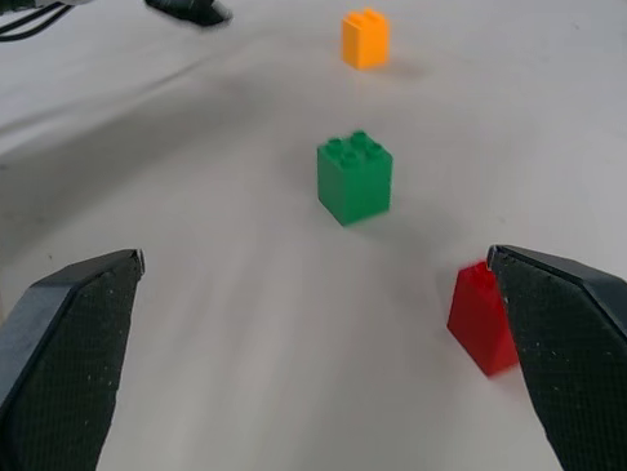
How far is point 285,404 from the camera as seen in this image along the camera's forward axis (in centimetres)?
21.0

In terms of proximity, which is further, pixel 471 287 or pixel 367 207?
pixel 367 207

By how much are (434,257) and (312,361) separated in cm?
9.0

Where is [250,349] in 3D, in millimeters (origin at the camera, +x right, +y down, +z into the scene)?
(-29, 52, 232)

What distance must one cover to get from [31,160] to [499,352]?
34.5 cm

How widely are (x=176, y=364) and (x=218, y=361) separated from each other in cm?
1.9

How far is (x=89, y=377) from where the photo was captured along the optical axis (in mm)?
74

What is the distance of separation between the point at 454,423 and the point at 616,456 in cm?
14.0

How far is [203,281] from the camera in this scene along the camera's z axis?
267mm

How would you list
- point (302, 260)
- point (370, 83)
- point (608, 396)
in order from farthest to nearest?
point (370, 83), point (302, 260), point (608, 396)

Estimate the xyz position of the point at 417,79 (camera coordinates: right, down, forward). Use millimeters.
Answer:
(89, -135, 439)

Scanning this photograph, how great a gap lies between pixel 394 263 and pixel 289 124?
166 millimetres

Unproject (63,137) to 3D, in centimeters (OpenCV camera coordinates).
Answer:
(-19.9, -7.8, 39.3)

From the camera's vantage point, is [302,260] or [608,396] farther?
[302,260]

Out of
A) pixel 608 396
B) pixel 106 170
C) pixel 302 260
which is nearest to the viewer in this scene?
pixel 608 396

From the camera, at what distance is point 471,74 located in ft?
1.44

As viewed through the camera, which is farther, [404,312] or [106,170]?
[106,170]

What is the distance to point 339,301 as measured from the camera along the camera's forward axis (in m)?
0.25

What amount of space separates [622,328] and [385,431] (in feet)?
0.48

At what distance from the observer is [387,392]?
0.696 ft

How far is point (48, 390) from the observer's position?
0.205 feet

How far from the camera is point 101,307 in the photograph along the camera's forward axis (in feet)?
0.26

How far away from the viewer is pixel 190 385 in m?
0.22
